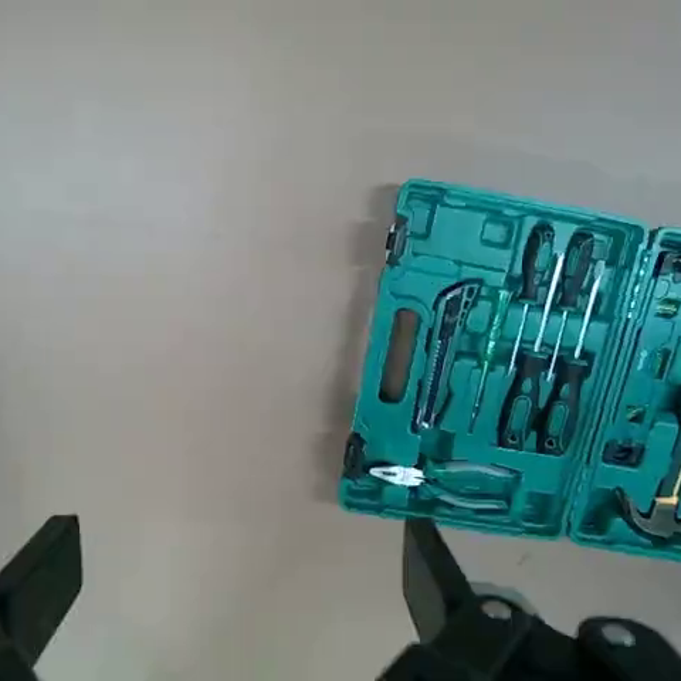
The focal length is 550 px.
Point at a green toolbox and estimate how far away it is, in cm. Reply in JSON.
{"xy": [542, 396], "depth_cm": 57.9}
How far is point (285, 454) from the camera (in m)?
0.62
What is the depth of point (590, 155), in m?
0.56
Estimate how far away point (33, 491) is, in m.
0.63
